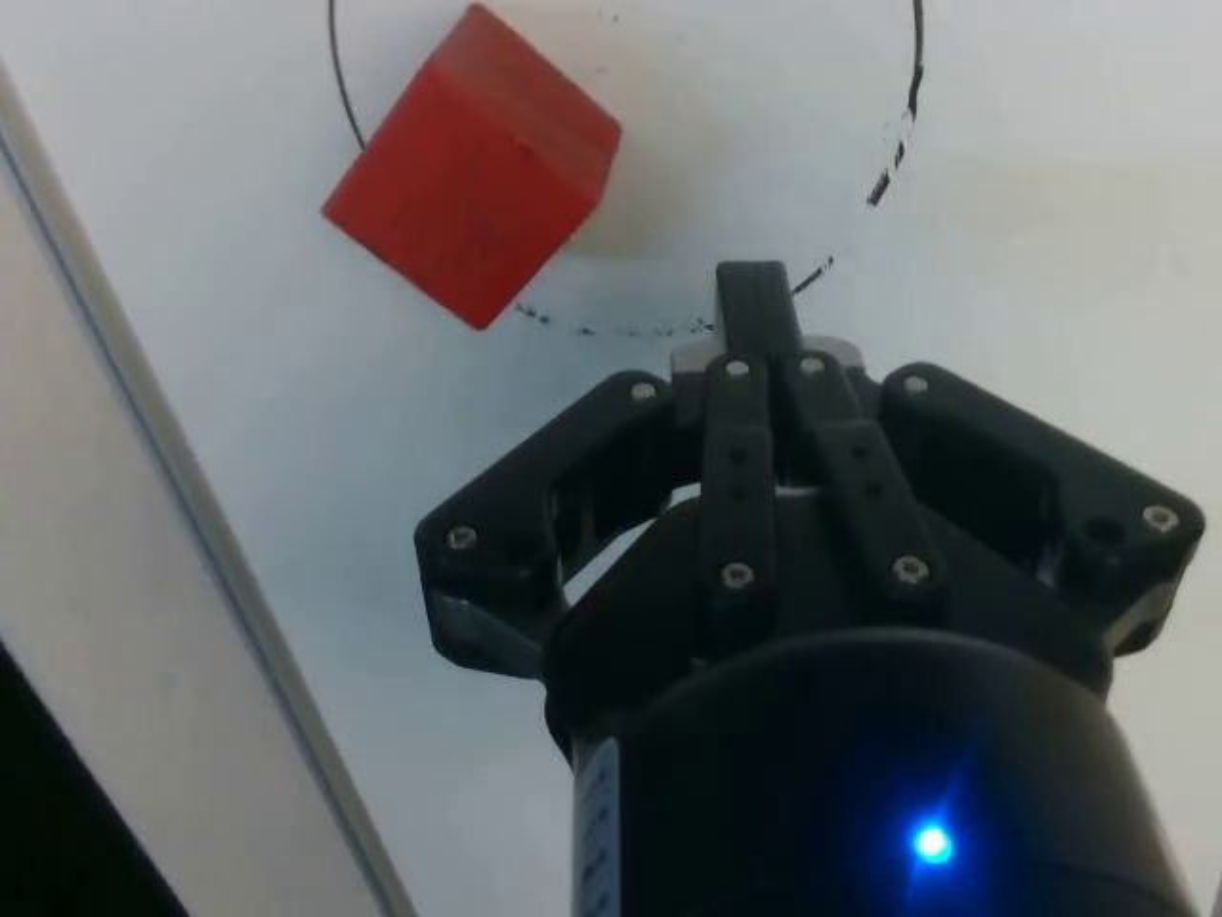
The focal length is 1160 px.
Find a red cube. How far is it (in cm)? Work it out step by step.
Location: (485, 167)
Edge pixels: (395, 105), (568, 238)
Span in the image = √((568 - 395)² + (238 - 105)²) = 218 px
Physical span ≈ 4.5 cm
Distance = focal length · physical span / span in the image = 1160 · 4.5 / 218 = 23.9 cm
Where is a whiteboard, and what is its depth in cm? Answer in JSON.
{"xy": [1033, 256], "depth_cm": 31.2}
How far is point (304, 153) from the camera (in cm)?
31.8
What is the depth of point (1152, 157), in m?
0.292
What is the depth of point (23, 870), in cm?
60.1
